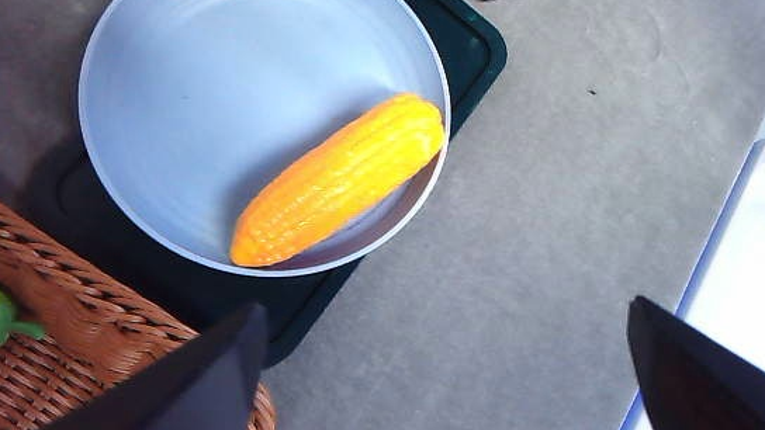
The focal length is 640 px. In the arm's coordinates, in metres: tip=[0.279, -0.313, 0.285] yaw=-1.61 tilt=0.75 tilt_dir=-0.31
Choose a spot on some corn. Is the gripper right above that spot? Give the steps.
Corn: pixel (339, 179)
Spot straight below the gripper: (339, 373)
Gap right in the picture ≈ -0.011 m
Gap up in the picture ≈ 0.098 m
Picture right, in the arm's axes = (cos(yaw), sin(yaw)) = (cos(-1.61), sin(-1.61)) = (-0.039, -0.999)
Picture up, in the arm's axes = (-sin(yaw), cos(yaw)) = (0.999, -0.039)
Move = gap right · picture right + gap up · picture up = -0.011 · (-0.039, -0.999) + 0.098 · (0.999, -0.039) = (0.098, 0.007) m
Target = tip + move = (0.279, -0.313) + (0.098, 0.007) = (0.377, -0.306) m
Distance to move = √(0.098² + 0.007²) = 0.098 m
Lined up (within 0.02 m)? 0.098 ≥ 0.02, so no
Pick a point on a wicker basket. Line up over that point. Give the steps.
Wicker basket: pixel (58, 318)
Spot straight below the gripper: (339, 373)
Gap right in the picture ≈ -0.135 m
Gap up in the picture ≈ 0.022 m
Picture right, in the arm's axes = (cos(yaw), sin(yaw)) = (cos(-1.61), sin(-1.61)) = (-0.039, -0.999)
Picture up, in the arm's axes = (-sin(yaw), cos(yaw)) = (0.999, -0.039)
Move = gap right · picture right + gap up · picture up = -0.135 · (-0.039, -0.999) + 0.022 · (0.999, -0.039) = (0.027, 0.134) m
Target = tip + move = (0.279, -0.313) + (0.027, 0.134) = (0.306, -0.179) m
Distance to move = √(0.027² + 0.134²) = 0.137 m
Lined up before moving (within 0.02 m)? 0.137 ≥ 0.02, so no
